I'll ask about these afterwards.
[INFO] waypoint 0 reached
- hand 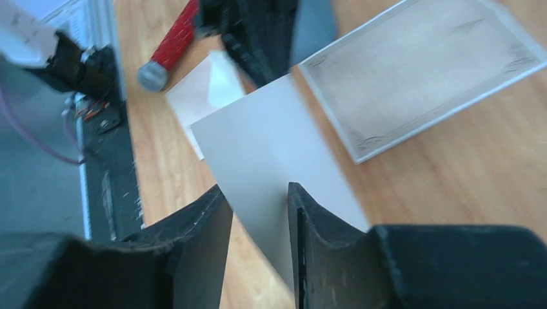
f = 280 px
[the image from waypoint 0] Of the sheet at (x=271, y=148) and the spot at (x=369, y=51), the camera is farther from the spot at (x=369, y=51).
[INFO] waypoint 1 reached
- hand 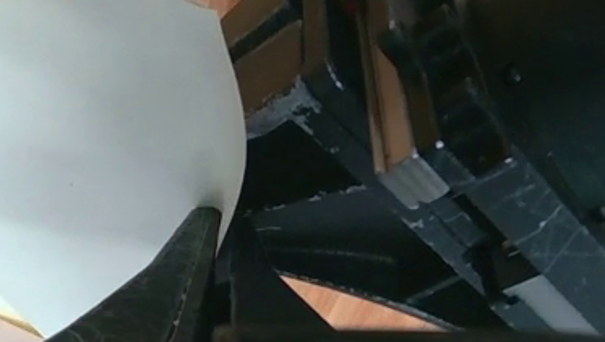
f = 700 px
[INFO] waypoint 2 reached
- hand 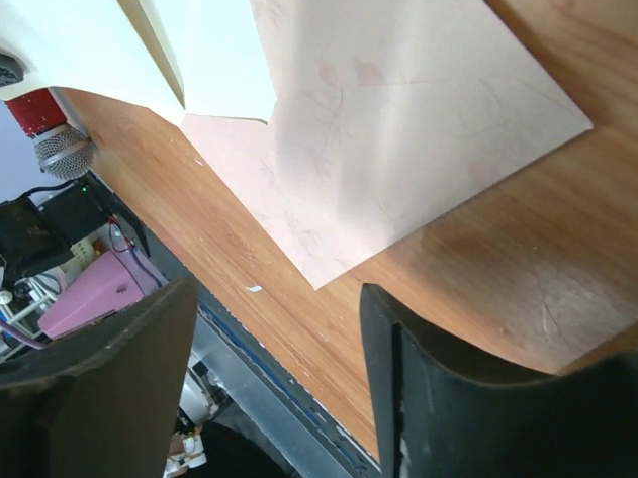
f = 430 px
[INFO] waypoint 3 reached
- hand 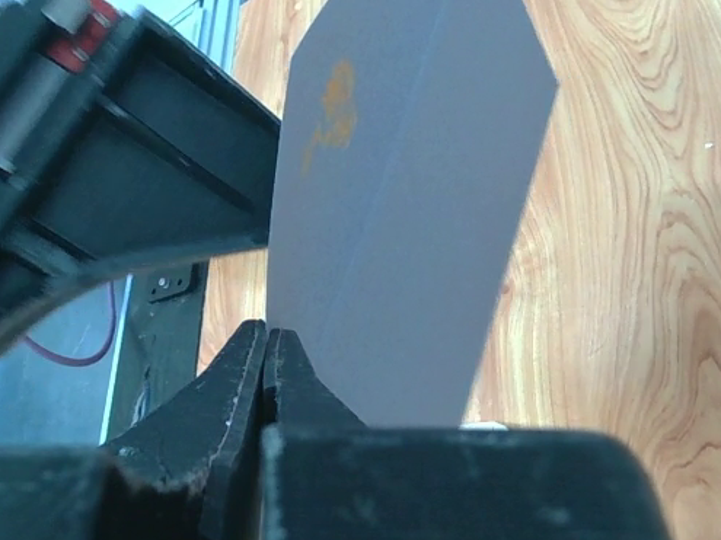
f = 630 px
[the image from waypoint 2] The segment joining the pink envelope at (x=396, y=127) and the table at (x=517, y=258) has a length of 0.046 m.
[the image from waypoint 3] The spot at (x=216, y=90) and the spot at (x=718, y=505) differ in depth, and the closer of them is the spot at (x=216, y=90).
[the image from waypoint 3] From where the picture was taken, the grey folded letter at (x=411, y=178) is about 0.198 m away.
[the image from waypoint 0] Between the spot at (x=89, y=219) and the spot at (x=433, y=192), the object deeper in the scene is the spot at (x=89, y=219).
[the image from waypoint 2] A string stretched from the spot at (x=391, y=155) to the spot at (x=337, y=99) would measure 0.023 m.
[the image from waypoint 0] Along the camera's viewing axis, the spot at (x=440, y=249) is 0.032 m out.
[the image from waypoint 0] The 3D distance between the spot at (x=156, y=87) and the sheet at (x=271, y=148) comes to 0.416 m.
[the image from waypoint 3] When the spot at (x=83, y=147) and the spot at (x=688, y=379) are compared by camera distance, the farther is the spot at (x=688, y=379).
